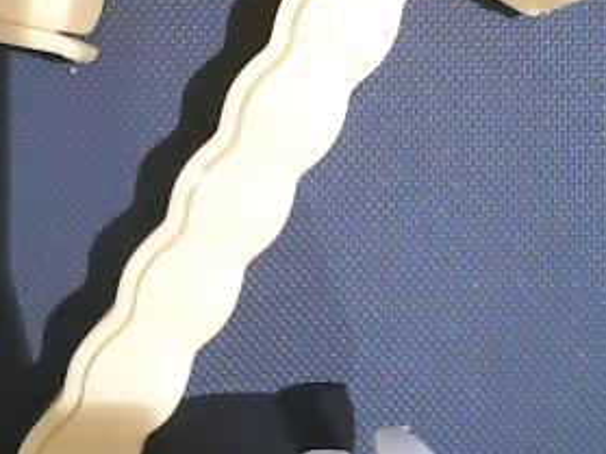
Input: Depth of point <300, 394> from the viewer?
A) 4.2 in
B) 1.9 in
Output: A) 4.2 in
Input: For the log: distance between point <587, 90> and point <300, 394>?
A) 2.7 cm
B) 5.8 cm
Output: B) 5.8 cm
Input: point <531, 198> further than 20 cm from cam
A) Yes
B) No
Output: B) No
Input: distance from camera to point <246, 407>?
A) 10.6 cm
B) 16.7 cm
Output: A) 10.6 cm
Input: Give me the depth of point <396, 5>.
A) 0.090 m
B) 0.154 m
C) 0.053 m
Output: A) 0.090 m
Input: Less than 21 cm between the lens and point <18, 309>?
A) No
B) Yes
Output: B) Yes
